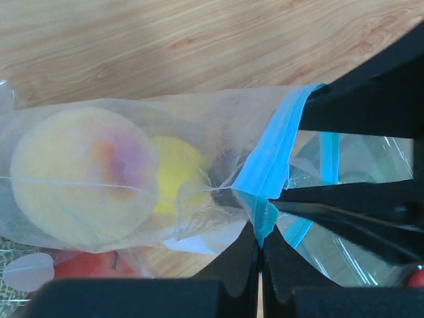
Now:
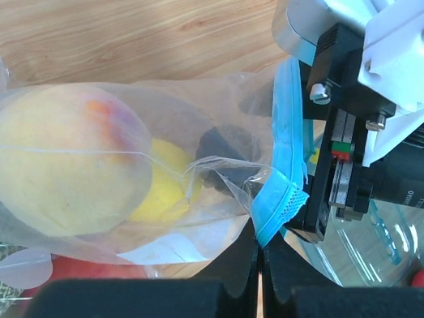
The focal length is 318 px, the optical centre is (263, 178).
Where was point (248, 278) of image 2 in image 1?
on the gripper
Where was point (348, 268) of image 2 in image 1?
[343, 271]
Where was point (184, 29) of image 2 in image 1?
[174, 47]
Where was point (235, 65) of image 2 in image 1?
[224, 79]
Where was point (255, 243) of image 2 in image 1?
on the gripper
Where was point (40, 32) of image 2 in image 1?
[40, 55]
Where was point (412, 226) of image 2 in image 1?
hidden
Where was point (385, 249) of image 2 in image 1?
hidden
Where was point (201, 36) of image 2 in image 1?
[191, 53]
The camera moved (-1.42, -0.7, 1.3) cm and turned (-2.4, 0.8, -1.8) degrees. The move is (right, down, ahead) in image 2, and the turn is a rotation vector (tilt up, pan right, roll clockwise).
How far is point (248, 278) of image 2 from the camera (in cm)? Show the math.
Match in image 1: it moves with the camera, so can't triangulate
Depth by eye ≈ 7.7 cm
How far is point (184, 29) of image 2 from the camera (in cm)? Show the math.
Match in image 1: (174, 47)
Lens distortion: small
Corrected for the turn = (174, 47) rotated by (2.4, -0.8, 1.8) degrees = (172, 28)
Parallax in x = 172 - 184 = -12 px
Pixels from centre = 172 - 263 = -91 px
Depth = (focal length × move right - pixels from centre × move ahead) / parallax = (318 × (-1.42) - (-91) × 1.3) / (-12) = (-451.56 - (-118.3)) / (-12) = -333.26 / (-12) = 27.8 cm
